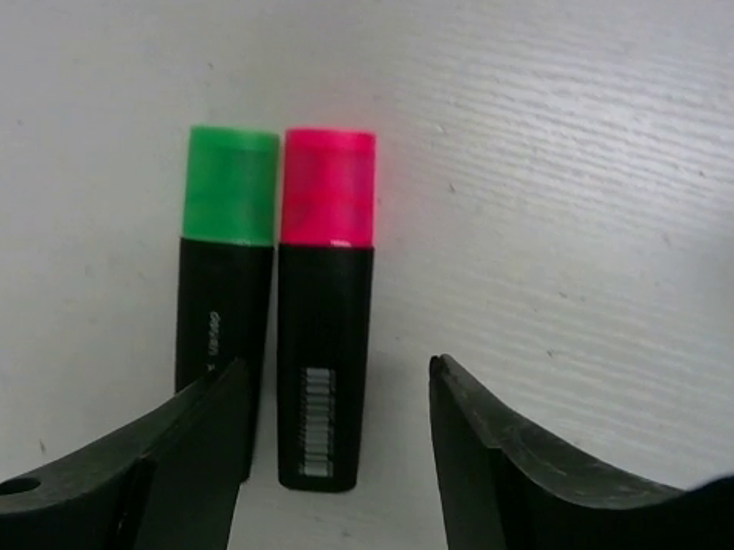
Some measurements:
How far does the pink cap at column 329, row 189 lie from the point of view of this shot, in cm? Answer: It's about 16 centimetres away.
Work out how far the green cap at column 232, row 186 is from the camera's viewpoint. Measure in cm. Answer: Roughly 17 centimetres from the viewpoint.
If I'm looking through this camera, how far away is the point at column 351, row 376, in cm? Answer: It's roughly 17 centimetres from the lens.
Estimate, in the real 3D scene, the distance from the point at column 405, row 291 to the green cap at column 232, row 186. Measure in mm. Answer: Best guess: 58 millimetres.
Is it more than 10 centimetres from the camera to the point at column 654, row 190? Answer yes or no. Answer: Yes.
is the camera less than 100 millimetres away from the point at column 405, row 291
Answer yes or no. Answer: No.
